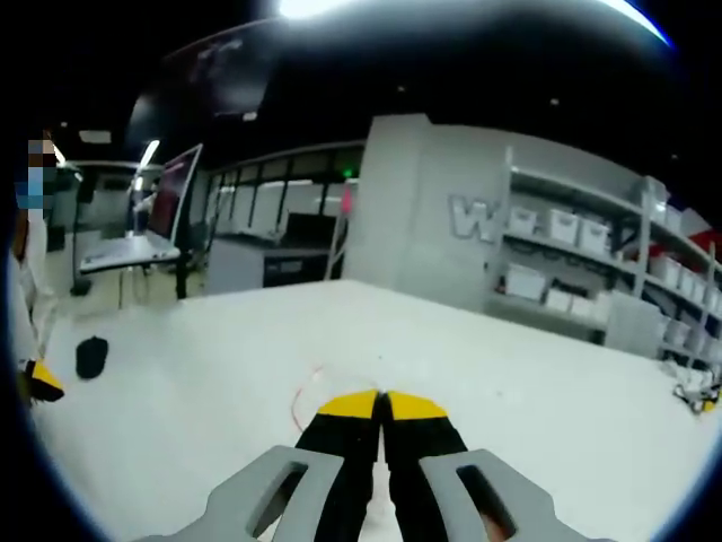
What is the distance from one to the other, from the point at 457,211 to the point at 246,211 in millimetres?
3157

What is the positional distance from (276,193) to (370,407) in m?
3.542

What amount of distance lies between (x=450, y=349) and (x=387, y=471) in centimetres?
32.1

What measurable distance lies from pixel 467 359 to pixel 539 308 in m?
1.213

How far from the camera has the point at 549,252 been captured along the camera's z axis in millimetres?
1501

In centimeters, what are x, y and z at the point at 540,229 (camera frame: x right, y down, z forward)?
(134.0, -39.3, 153.7)

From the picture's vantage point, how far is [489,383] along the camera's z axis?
31.8 centimetres

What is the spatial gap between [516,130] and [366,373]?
2427mm

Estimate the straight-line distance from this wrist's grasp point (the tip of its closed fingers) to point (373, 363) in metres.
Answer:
0.234

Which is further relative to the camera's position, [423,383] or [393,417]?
[423,383]

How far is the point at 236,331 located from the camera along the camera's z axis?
0.349 m

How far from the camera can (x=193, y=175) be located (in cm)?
31.5

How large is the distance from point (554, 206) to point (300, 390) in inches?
83.04

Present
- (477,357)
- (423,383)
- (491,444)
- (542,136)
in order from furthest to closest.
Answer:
(542,136) > (477,357) > (423,383) > (491,444)

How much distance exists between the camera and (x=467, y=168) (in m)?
1.778

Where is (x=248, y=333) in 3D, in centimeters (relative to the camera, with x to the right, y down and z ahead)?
(-21.3, 9.3, 35.5)

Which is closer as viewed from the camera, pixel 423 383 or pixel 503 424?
pixel 503 424

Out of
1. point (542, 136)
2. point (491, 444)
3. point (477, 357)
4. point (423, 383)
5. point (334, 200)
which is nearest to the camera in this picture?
point (491, 444)

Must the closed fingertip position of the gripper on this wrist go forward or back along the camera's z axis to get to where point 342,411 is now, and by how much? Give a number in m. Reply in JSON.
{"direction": "back", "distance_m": 0.041}

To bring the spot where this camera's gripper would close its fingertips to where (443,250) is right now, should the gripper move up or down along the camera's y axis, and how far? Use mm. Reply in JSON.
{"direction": "up", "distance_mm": 294}

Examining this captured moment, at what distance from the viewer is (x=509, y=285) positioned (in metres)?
1.411

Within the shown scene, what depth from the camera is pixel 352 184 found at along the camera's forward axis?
2646 millimetres

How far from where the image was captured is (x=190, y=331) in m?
0.299

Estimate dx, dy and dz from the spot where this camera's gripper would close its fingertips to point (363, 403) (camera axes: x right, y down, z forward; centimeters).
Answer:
(-1.6, 0.0, -3.3)

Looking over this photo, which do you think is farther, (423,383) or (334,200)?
(334,200)

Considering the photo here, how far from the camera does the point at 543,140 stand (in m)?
1.506

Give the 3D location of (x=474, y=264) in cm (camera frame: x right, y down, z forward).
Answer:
(82.9, -11.5, 184.1)
